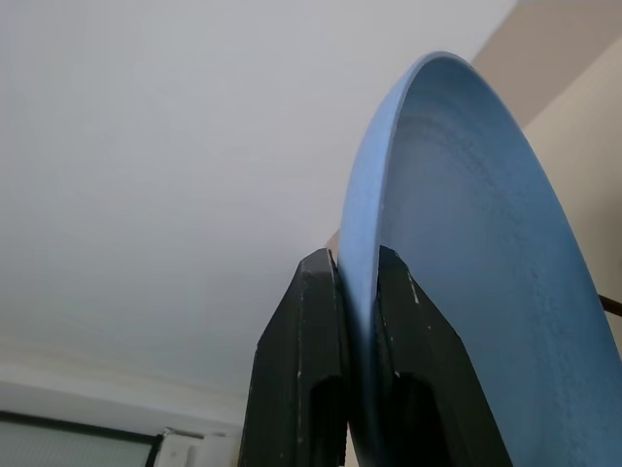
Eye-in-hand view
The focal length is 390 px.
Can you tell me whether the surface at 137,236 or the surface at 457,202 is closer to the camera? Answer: surface at 457,202
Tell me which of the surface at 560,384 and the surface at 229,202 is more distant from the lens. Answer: surface at 229,202
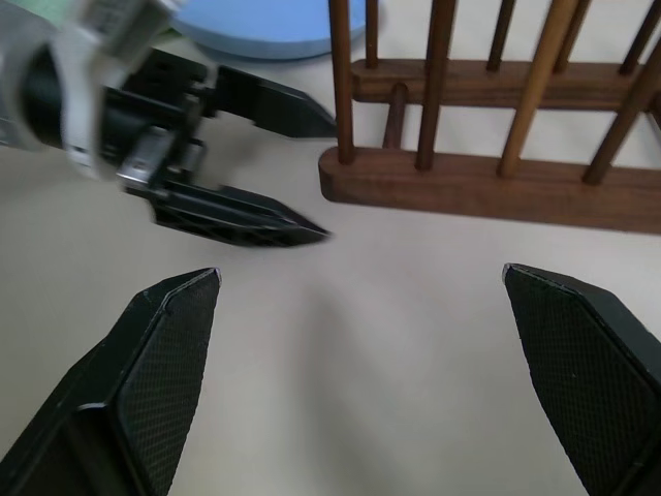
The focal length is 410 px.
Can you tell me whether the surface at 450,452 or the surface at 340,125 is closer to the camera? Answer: surface at 450,452
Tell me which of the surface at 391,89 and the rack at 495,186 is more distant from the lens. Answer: surface at 391,89
